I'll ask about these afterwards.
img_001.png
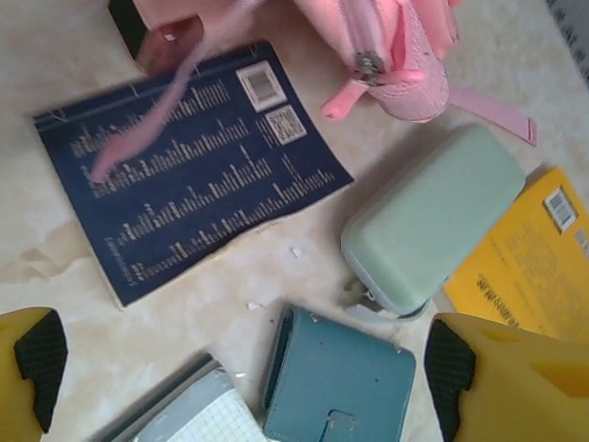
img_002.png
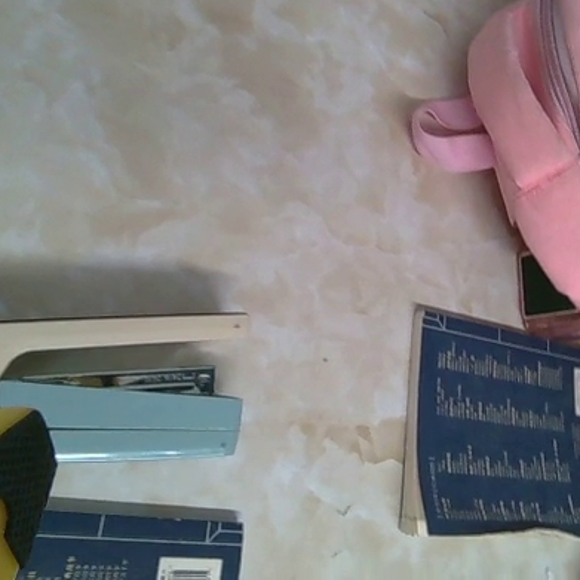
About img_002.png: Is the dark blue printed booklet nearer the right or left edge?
right

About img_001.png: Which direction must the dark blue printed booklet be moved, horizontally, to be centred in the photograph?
right

